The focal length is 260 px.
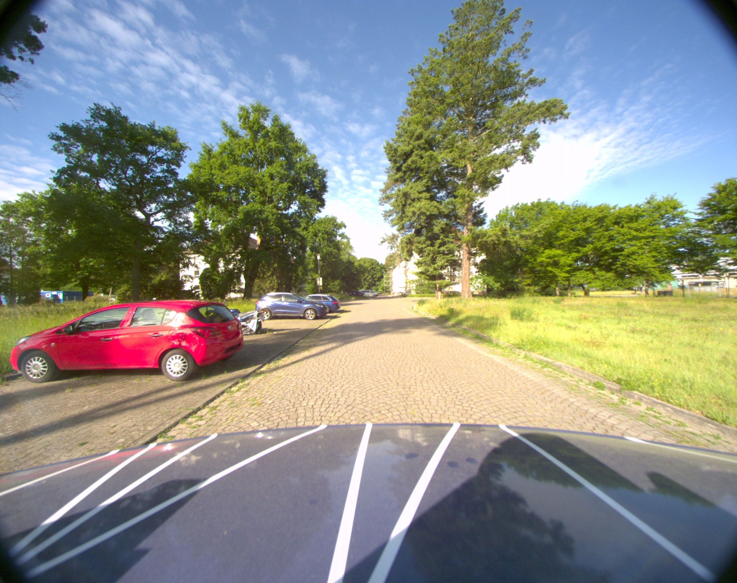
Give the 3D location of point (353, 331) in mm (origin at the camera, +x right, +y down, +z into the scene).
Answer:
(-676, 1548, 10752)

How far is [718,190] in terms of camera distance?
18920 millimetres

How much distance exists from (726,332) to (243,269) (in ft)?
115

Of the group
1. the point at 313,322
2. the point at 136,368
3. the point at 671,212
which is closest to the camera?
the point at 136,368

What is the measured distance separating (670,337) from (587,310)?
328 inches

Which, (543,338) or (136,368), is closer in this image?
(136,368)

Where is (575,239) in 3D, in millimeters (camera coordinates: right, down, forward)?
(25437, -6746, 32005)

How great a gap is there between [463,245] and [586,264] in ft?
53.8

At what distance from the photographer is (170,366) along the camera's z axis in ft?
15.2

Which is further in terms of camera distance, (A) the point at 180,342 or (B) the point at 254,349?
(B) the point at 254,349

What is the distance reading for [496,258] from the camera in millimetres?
23909

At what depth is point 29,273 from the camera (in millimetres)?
32029

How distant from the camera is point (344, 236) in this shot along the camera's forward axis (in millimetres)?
71189

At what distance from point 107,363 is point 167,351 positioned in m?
1.07

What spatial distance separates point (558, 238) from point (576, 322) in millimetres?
27225

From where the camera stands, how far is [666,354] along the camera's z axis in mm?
5850

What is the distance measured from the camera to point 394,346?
764cm

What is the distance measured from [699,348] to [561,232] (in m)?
30.4

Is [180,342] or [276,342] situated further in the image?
[276,342]

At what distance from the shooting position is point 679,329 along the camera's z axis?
8.97m

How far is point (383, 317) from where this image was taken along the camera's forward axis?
1616cm

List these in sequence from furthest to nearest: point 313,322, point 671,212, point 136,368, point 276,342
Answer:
point 671,212 > point 313,322 > point 276,342 > point 136,368

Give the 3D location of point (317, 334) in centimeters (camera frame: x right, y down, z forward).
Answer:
(-217, 165, 1061)
